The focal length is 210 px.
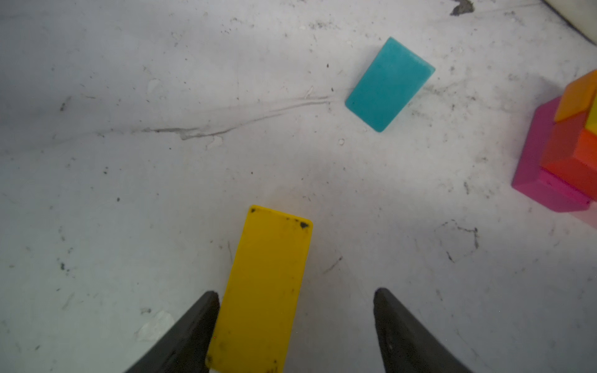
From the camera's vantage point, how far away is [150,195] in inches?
4.63

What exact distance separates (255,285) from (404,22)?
188 millimetres

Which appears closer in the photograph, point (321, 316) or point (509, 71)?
point (321, 316)

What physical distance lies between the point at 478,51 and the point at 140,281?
25.3 centimetres

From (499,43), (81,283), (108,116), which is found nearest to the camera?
(81,283)

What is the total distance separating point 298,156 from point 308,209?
0.099 ft

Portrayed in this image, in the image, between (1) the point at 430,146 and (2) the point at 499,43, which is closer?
(1) the point at 430,146

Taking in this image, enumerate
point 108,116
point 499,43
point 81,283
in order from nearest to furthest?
point 81,283, point 108,116, point 499,43

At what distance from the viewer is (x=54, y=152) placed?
121 mm

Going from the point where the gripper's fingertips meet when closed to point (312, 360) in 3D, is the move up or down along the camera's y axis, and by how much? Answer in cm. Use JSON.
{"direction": "down", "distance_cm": 3.3}

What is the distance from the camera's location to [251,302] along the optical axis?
0.286 ft

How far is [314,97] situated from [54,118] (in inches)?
6.22

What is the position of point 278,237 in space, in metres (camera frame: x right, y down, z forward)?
(-0.008, 0.024, 0.093)

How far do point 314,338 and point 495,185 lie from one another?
13.4 cm

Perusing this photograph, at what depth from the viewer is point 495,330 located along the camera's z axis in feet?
0.358

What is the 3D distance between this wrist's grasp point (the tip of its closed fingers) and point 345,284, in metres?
0.032

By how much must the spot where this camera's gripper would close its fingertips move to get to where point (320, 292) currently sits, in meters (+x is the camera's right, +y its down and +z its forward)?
(0.014, 0.005, 0.016)

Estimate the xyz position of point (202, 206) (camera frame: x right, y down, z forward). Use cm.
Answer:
(-5.2, 1.4, 11.8)

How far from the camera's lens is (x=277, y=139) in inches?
5.05

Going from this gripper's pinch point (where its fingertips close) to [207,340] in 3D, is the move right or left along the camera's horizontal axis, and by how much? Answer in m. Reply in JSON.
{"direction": "left", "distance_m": 0.035}

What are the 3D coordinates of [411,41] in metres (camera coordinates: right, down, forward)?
(0.082, -0.092, 0.149)

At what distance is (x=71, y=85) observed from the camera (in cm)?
13.1

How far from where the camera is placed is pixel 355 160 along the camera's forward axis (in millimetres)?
127

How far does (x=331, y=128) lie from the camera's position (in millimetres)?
131

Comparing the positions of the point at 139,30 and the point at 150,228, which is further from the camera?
the point at 139,30

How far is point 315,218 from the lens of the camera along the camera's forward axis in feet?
0.389

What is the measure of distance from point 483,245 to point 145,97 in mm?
217
